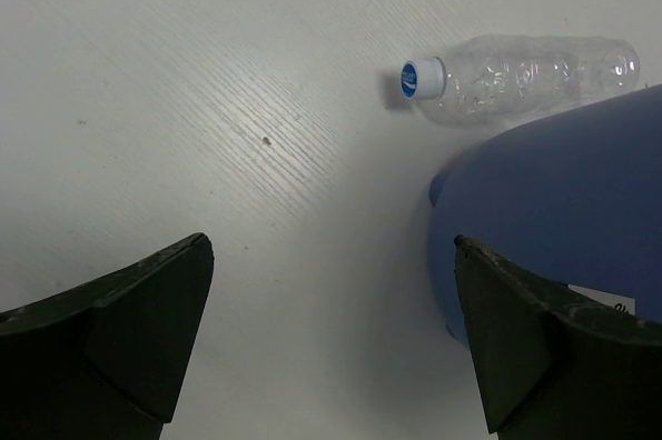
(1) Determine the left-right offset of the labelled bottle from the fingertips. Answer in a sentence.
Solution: The lateral offset of the labelled bottle from the gripper fingertips is 0.114 m to the right.
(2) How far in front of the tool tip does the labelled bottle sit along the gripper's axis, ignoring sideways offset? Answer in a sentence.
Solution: The approach-axis offset between the TCP and the labelled bottle is 0.198 m.
